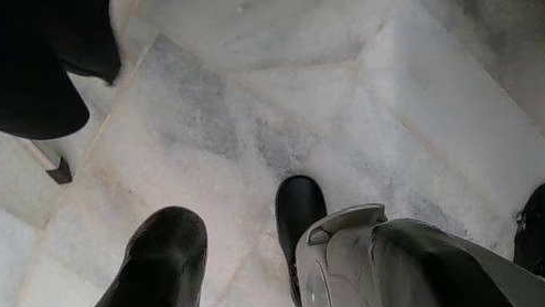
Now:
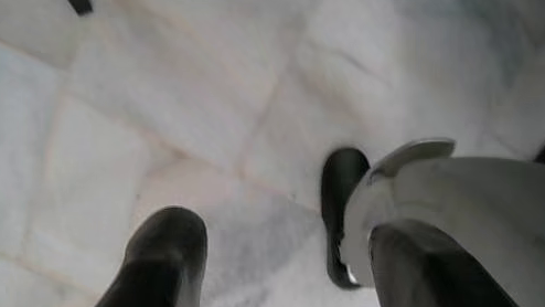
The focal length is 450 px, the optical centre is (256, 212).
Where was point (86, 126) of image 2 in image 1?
[58, 282]
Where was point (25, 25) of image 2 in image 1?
[7, 186]
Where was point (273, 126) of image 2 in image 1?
[231, 303]
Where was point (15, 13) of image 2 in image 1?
out of view
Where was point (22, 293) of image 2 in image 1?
out of view
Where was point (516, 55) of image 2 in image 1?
hidden
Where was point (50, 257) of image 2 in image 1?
out of view
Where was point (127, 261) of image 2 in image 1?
on the gripper
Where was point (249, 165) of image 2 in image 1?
out of view
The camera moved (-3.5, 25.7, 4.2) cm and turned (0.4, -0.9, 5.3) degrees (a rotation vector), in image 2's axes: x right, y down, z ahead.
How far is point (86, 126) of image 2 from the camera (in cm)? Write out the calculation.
In image 1: (58, 282)
Lens distortion: small
With the camera's turn undone = (58, 282) rotated by (-0.4, 0.9, -5.3) degrees = (74, 302)
Shift in y = 302 − 126 = 176 px
Pixels from centre = 302 − 212 = 90 px
Depth = (focal length × move down − pixels from centre × move ahead) ÷ shift = (450 × 25.7 − 90 × 4.2) ÷ 176 = (11565 − 378) ÷ 176 = 11187 ÷ 176 = 63.6 cm
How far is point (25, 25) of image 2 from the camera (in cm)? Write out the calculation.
In image 1: (7, 186)
Lens distortion: small
With the camera's turn undone = (7, 186) rotated by (-0.4, 0.9, -5.3) degrees = (15, 212)
Shift in y = 212 − 25 = 187 px
Pixels from centre = 212 − 212 = 0 px
Depth = (focal length × move down − pixels from centre × move ahead) ÷ shift = (450 × 25.7 − 0 × 4.2) ÷ 187 = (11565 − 0) ÷ 187 = 11565 ÷ 187 = 61.8 cm
